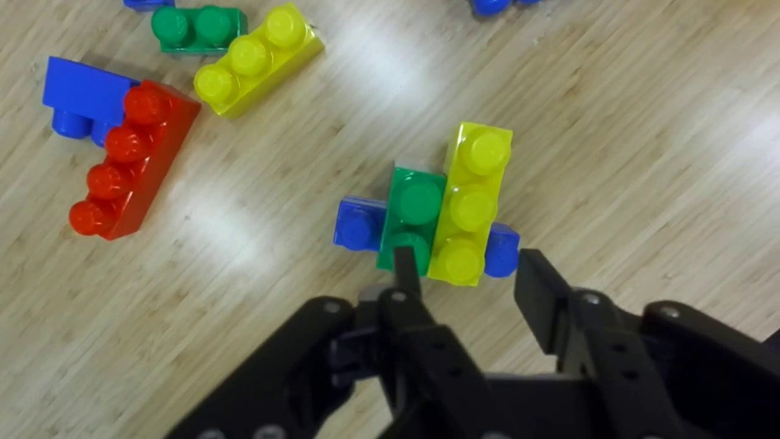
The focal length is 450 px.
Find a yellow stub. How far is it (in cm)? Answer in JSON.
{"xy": [480, 145], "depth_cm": 23.9}
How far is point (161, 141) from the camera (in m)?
0.342
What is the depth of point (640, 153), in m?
0.370
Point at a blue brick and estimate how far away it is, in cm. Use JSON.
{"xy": [85, 90], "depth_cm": 33.6}
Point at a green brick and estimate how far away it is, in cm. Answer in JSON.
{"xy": [415, 186], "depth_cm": 24.2}
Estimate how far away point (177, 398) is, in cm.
41.4
